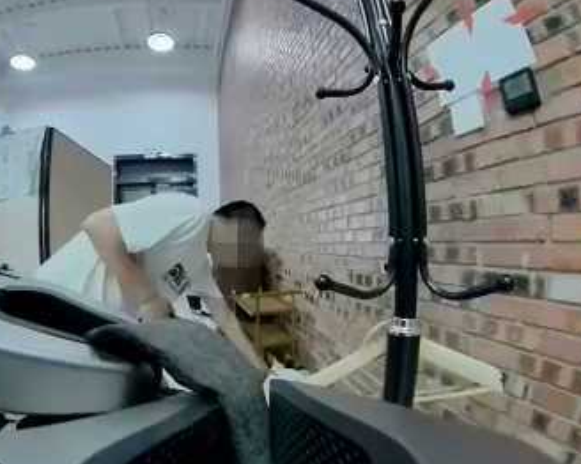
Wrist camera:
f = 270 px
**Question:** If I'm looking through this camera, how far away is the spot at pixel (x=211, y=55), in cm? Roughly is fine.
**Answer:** about 550 centimetres

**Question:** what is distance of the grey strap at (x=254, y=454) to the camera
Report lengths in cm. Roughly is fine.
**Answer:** about 9 centimetres

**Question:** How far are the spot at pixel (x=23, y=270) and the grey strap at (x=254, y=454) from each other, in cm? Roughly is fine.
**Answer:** about 170 centimetres

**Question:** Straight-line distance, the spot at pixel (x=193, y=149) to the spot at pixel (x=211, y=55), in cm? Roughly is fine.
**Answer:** about 234 centimetres

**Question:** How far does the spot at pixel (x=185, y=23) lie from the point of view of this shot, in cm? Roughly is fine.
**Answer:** about 451 centimetres

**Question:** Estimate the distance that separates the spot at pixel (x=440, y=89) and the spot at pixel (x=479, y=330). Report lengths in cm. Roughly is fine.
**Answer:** about 57 centimetres

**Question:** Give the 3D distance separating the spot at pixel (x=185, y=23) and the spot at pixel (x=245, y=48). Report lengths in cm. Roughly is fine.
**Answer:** about 293 centimetres

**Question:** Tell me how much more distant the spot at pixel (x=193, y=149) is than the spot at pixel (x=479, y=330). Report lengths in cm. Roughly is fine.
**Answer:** about 485 centimetres

